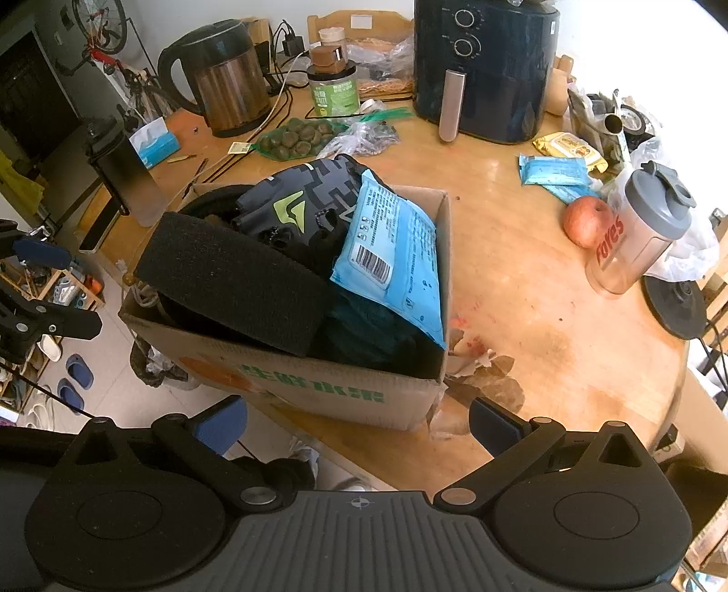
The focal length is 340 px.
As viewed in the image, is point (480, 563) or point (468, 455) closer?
point (480, 563)

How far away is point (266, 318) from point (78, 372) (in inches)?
68.35

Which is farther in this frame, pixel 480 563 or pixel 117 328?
pixel 117 328

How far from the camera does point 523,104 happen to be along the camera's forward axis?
0.462 meters

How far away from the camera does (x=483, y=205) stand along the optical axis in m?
0.480

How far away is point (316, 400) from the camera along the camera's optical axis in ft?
0.959

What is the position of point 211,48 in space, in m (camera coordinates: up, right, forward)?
(0.525, -0.288, 0.464)

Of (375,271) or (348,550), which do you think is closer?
(348,550)

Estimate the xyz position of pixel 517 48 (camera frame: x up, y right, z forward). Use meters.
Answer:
(0.420, 0.246, 0.366)

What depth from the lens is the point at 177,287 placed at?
0.158 meters

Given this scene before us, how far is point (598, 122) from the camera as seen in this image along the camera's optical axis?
40.5 centimetres

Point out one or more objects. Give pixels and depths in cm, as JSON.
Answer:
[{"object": "apple", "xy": [585, 221], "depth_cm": 39.0}, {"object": "table", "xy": [523, 283], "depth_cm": 41.1}, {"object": "green jar", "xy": [335, 94], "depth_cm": 56.4}, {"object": "air fryer", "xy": [487, 68], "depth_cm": 41.9}, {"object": "shaker bottle", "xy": [642, 237], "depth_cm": 27.8}, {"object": "dark patterned glove", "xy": [300, 205], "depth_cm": 22.7}]

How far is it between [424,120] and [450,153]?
12.5 centimetres

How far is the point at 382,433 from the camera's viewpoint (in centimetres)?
34.6

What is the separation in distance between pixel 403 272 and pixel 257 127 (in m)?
0.659

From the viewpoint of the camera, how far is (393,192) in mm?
248

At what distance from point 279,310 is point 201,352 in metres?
0.121

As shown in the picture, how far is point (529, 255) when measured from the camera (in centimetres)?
43.0
